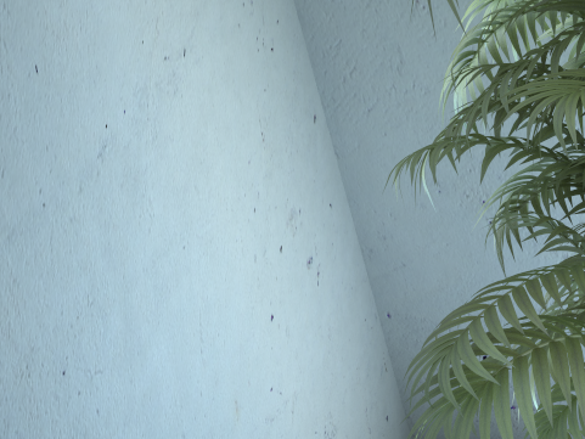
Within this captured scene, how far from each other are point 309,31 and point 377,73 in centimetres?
20

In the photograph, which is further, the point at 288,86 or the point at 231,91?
the point at 288,86

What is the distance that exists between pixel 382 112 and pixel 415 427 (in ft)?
5.46

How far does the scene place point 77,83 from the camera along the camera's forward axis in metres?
1.91

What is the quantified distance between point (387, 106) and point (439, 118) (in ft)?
0.46

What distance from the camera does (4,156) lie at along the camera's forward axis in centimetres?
175

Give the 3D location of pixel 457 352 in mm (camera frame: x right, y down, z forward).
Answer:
(179, 143, 1168)

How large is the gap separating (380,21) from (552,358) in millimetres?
1556

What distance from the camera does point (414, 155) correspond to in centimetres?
160

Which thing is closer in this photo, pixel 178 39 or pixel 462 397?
pixel 462 397

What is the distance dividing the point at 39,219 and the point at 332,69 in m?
1.11

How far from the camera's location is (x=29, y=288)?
1.83 meters

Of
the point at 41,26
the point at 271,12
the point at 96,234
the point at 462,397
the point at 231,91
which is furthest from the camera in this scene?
the point at 271,12

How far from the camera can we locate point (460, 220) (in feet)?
9.57

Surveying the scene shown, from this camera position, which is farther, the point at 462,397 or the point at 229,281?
the point at 229,281

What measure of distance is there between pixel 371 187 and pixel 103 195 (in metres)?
1.11

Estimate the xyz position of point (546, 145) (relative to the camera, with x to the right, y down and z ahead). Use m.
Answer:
(0.64, -0.18, 2.65)

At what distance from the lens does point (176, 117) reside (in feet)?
7.23

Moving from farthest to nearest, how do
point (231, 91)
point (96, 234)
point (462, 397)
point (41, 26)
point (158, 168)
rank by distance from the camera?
point (231, 91) → point (158, 168) → point (96, 234) → point (41, 26) → point (462, 397)

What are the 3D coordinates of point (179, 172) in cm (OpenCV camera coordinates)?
(-23, -10, 222)

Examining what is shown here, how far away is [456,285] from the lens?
308cm

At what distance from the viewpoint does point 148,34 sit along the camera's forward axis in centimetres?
210

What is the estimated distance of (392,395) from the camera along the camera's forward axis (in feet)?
11.2
